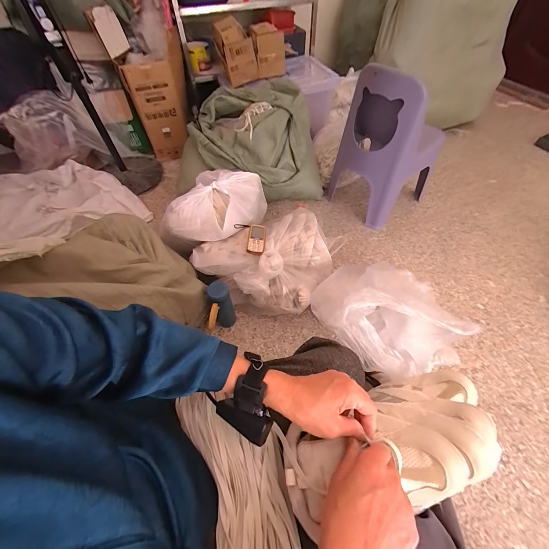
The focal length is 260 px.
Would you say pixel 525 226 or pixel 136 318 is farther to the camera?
pixel 525 226

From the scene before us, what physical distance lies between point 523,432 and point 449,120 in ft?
5.074

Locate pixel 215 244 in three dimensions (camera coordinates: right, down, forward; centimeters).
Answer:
(-20.1, -10.1, 87.1)

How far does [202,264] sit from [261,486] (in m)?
0.595

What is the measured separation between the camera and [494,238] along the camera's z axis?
113.5 centimetres

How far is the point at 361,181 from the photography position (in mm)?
1375

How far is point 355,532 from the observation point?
0.736 feet

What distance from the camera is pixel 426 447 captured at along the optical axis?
0.315m

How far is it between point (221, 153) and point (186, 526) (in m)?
1.141

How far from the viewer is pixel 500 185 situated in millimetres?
1342

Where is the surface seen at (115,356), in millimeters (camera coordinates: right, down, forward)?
(-163, 85, 263)

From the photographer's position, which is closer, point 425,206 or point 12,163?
point 425,206

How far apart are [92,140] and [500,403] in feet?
7.245

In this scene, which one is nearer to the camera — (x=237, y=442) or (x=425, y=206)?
(x=237, y=442)

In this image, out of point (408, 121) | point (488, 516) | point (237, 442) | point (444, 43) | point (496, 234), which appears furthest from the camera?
point (444, 43)

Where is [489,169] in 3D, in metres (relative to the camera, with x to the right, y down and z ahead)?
(1.180, -0.579, 1.412)

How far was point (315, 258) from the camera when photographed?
0.847 metres

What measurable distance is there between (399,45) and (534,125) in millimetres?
1085

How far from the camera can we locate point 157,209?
1.365 metres

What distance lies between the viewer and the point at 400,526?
9.25 inches

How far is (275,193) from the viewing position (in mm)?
1218

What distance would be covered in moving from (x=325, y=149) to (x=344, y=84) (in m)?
0.527

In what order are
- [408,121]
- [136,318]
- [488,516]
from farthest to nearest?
[408,121] → [488,516] → [136,318]
